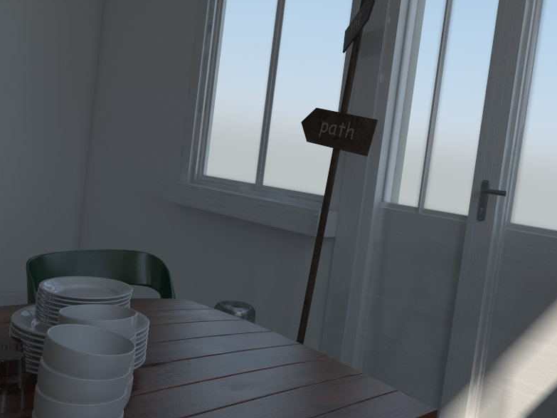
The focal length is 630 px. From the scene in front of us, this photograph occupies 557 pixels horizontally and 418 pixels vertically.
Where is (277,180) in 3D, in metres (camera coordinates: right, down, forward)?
(0.00, -0.17, 3.73)

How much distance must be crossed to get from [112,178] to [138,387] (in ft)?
12.7

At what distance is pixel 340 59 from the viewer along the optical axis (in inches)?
134

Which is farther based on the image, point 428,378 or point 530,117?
point 428,378

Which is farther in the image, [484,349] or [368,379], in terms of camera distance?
[484,349]

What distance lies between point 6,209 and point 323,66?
2929 mm

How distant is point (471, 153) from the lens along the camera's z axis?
9.19ft

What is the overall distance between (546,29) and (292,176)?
1.58m

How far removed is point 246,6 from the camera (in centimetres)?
401

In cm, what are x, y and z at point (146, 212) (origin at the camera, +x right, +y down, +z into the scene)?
(-97, 3, 466)

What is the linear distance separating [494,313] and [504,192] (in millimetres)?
529

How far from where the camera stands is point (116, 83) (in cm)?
507

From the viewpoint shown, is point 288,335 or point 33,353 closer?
point 33,353

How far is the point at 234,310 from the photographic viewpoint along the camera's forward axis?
3038 millimetres

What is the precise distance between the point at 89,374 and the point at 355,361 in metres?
2.38

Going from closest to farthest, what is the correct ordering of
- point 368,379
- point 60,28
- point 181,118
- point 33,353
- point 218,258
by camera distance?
point 33,353
point 368,379
point 218,258
point 181,118
point 60,28

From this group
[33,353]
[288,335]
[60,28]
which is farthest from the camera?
[60,28]

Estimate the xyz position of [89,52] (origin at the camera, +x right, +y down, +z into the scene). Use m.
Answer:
(-1.57, -1.30, 5.27)

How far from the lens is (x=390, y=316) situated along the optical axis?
3.07m

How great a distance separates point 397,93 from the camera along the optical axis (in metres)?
3.11

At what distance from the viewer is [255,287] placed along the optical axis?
12.3 ft

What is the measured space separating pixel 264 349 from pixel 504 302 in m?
1.33

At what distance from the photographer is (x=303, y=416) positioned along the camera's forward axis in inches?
52.3
